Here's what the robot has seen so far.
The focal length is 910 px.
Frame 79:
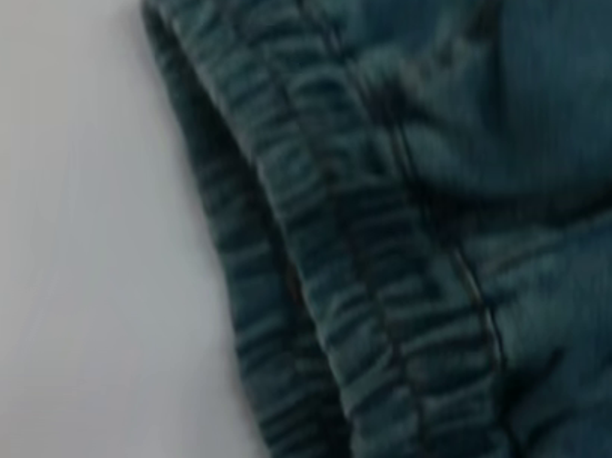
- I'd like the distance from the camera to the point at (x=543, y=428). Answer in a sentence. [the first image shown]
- The point at (x=543, y=428) appears at a camera distance of 22.5 cm.
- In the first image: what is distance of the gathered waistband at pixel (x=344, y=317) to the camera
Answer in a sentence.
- The depth of the gathered waistband at pixel (x=344, y=317) is 23.0 cm.
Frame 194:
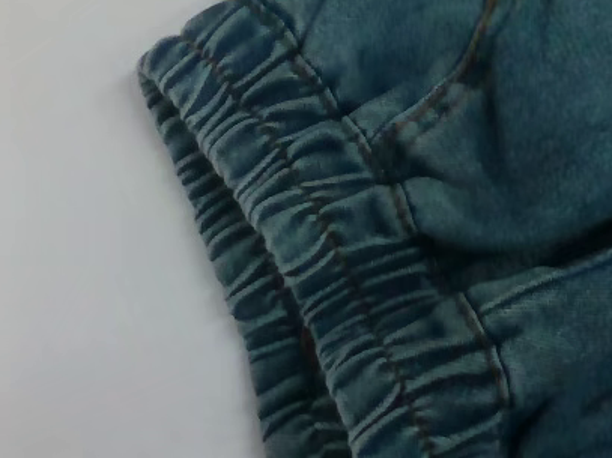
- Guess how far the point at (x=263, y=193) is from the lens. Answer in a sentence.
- The point at (x=263, y=193) appears at a camera distance of 24.8 cm.
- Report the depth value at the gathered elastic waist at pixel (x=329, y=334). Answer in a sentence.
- From the lens, the gathered elastic waist at pixel (x=329, y=334) is about 24.2 cm away.
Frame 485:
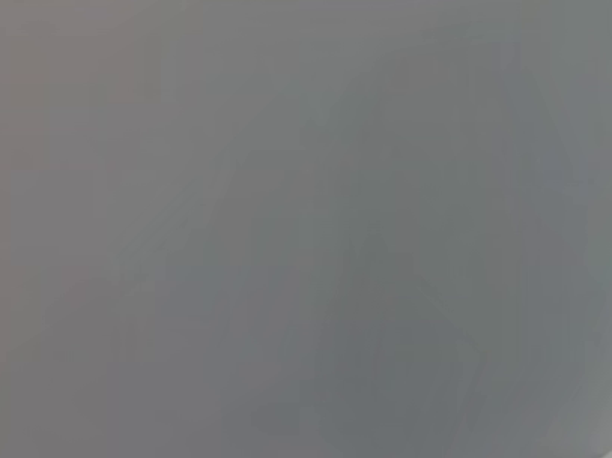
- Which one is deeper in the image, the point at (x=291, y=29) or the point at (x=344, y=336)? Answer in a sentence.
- In this photo, of the point at (x=344, y=336) and the point at (x=291, y=29), the more distant one is the point at (x=344, y=336).
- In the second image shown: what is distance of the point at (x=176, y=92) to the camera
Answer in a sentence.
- As far as I can tell, the point at (x=176, y=92) is 26.2 cm from the camera.
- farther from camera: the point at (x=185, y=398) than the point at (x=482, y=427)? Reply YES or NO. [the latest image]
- NO
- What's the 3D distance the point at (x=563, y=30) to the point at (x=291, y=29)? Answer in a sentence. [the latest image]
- Between the point at (x=563, y=30) and the point at (x=291, y=29), the distance is 15.7 cm.
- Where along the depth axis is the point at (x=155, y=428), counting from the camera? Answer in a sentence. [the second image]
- The point at (x=155, y=428) lies at roughly 24.9 cm from the camera.
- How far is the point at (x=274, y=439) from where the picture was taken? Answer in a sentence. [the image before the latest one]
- The depth of the point at (x=274, y=439) is 24.3 cm.
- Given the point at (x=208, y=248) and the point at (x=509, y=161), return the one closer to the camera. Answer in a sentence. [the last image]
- The point at (x=208, y=248) and the point at (x=509, y=161) differ in depth, and the closer of them is the point at (x=208, y=248).
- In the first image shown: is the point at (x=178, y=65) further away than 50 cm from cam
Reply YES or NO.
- NO
